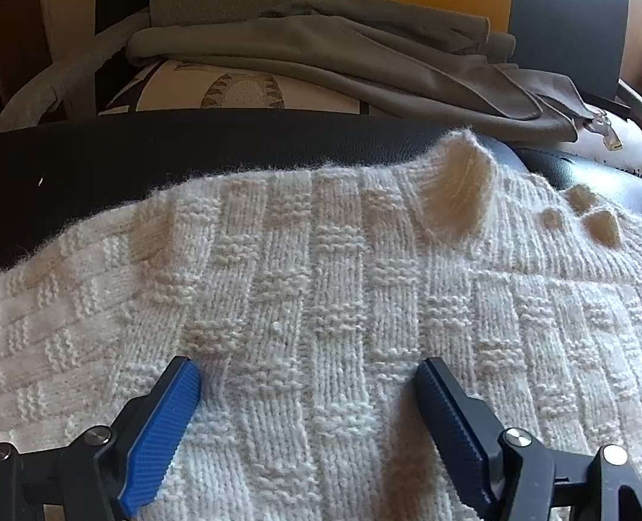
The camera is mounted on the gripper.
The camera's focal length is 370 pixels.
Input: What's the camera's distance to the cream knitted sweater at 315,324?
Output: 4.9 inches
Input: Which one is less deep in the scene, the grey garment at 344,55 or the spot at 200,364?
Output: the spot at 200,364
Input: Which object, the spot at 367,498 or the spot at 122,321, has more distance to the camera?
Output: the spot at 122,321
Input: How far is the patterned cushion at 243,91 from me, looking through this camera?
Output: 18.2 inches
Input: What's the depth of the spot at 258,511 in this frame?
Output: 3.4 inches
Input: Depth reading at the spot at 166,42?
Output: 20.3 inches
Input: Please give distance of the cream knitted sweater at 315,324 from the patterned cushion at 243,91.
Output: 17.3 inches
